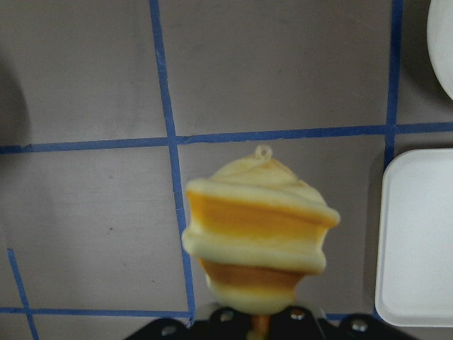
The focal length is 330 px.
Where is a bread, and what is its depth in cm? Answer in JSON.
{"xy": [257, 238], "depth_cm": 10.8}
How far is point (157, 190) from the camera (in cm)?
39.8
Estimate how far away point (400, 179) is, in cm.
36.0
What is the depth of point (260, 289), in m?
0.110
